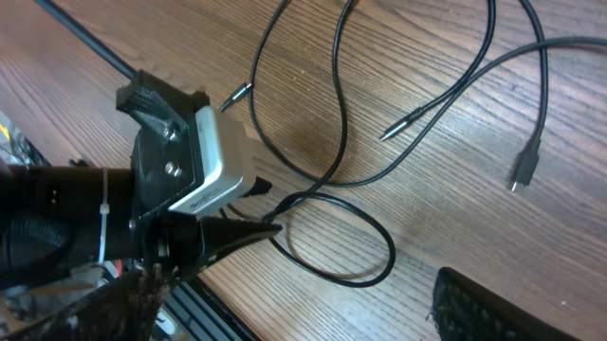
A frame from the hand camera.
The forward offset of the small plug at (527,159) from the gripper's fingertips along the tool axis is 0.136 meters.
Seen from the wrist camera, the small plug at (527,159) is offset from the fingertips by 0.166 meters to the right.
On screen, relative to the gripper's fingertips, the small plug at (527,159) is higher.
